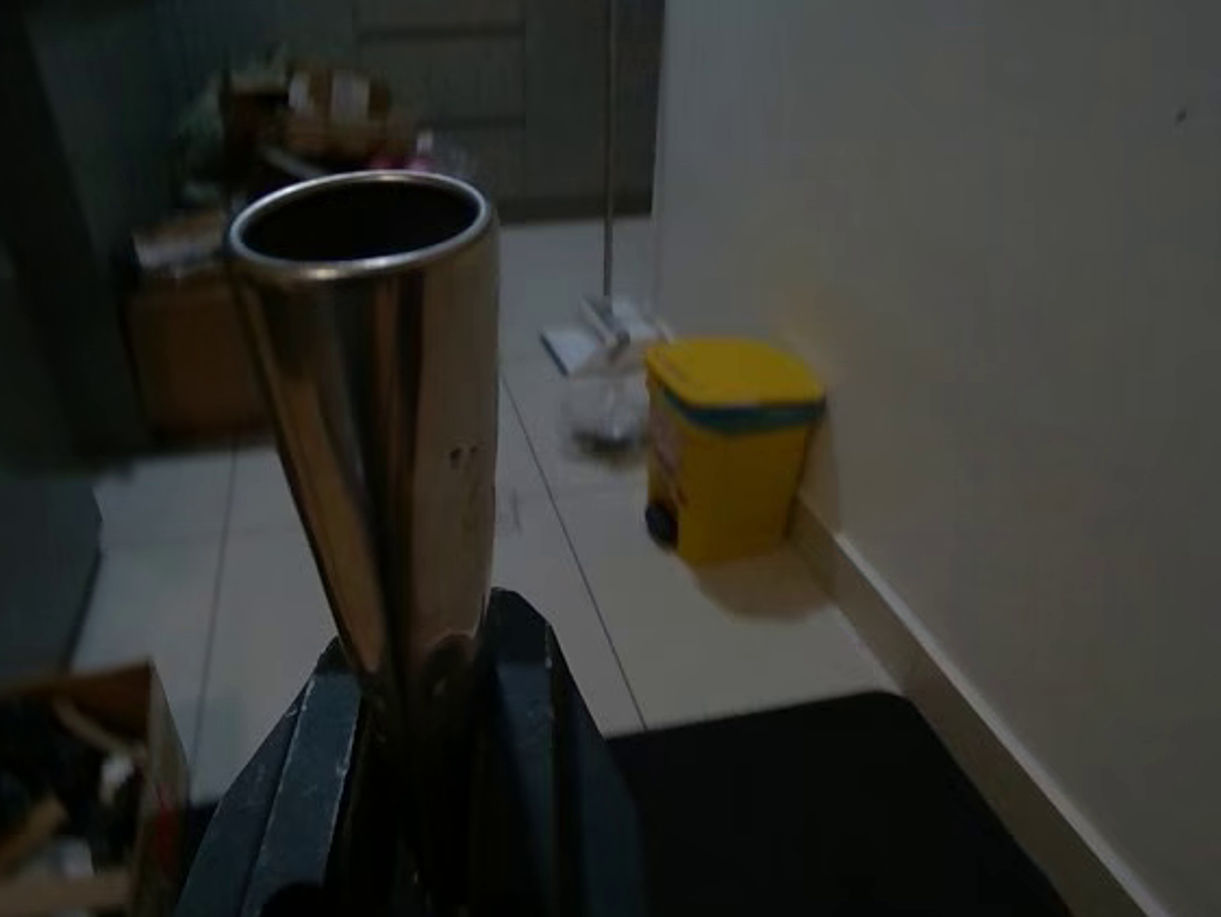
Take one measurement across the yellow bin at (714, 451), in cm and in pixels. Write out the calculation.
Real size: about 22.3 cm
Edges: (649, 452), (803, 450)
Size in pixels = sqrt((803 - 649)^2 + (452 - 450)^2) = 154 px
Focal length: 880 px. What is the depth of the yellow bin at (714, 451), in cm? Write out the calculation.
Distance from the camera = focal length * real size / size in pixels = 880 * 22.3 / 154 = 127.4 cm
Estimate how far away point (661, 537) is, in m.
1.347
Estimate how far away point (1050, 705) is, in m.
0.864
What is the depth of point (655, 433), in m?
1.307
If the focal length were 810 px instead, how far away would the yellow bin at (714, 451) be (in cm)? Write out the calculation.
Distance from the camera = focal length * real size / size in pixels = 810 * 22.3 / 154 = 117.3 cm
